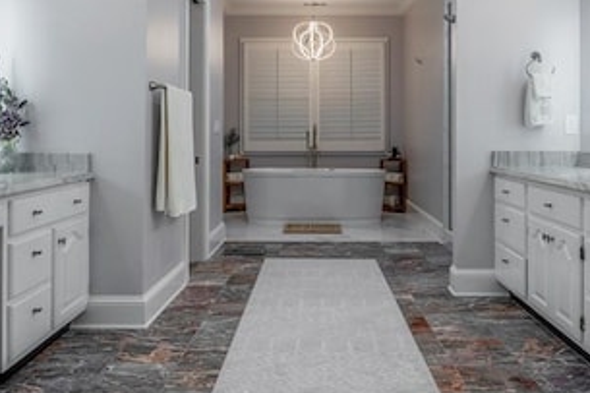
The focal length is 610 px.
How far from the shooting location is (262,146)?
834cm

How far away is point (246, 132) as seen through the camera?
8.31m

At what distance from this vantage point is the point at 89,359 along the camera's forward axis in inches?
111

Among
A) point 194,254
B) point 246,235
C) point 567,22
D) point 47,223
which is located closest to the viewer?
point 47,223

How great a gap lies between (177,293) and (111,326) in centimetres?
65

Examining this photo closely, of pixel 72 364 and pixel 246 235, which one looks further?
pixel 246 235

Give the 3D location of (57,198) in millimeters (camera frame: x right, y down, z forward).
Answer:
(-1065, -2, 2784)

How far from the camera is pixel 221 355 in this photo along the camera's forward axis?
2.84 metres

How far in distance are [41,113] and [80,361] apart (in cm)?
125

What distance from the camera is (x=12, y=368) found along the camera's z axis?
2.65 meters

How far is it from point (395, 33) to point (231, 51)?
229 cm

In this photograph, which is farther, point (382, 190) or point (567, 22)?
point (382, 190)

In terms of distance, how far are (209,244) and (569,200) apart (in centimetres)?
306

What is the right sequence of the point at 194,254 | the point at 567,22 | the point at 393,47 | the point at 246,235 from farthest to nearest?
the point at 393,47, the point at 246,235, the point at 194,254, the point at 567,22

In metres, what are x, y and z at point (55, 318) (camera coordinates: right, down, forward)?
(-1.07, 0.53, 2.83)

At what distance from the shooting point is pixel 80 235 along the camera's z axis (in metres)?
3.05

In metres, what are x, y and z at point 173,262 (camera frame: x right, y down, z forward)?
(-0.74, 0.39, 3.82)

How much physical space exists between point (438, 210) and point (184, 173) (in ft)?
10.6

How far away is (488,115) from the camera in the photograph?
3.69 meters

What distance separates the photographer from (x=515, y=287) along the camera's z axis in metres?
3.43

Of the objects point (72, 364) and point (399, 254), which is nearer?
point (72, 364)

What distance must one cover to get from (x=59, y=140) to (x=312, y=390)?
1.79 m

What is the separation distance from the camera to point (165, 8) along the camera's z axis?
3.43 m
